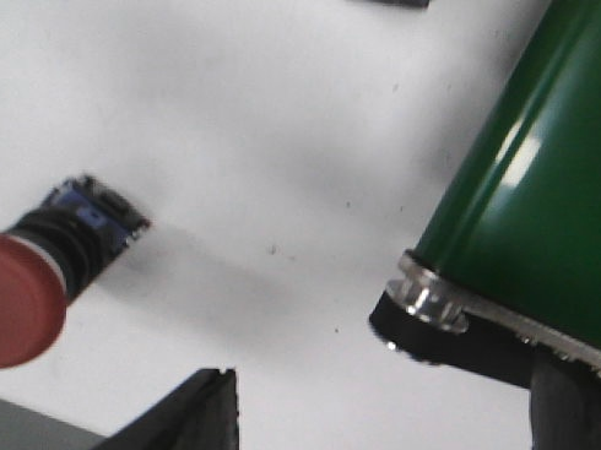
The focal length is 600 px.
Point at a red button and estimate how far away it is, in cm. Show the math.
Position in the image: (27, 293)
Endpoints: (28, 248), (28, 359)
Size in the image = 359 - 248 = 111 px
Physical size: about 2.9 cm
Depth = focal length * physical size / size in the image = 600 * 2.9 / 111 = 15.7 cm
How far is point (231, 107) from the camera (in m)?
0.216
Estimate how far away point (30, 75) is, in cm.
20.7
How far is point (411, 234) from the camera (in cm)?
23.6
